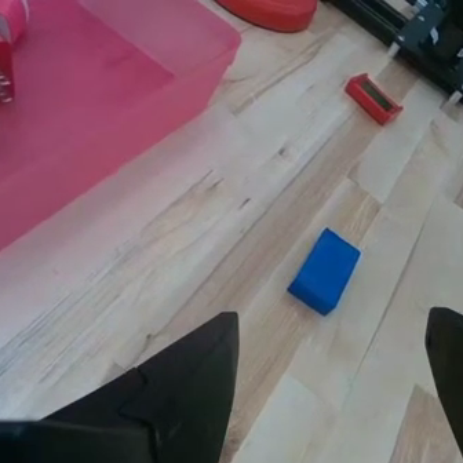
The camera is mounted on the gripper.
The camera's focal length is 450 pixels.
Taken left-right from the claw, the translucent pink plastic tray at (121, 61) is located 16 centimetres to the left.
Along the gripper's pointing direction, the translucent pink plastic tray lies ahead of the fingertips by 32 centimetres.
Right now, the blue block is 21 centimetres from the gripper tips.
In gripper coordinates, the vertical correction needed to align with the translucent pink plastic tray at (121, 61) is 8 centimetres up.
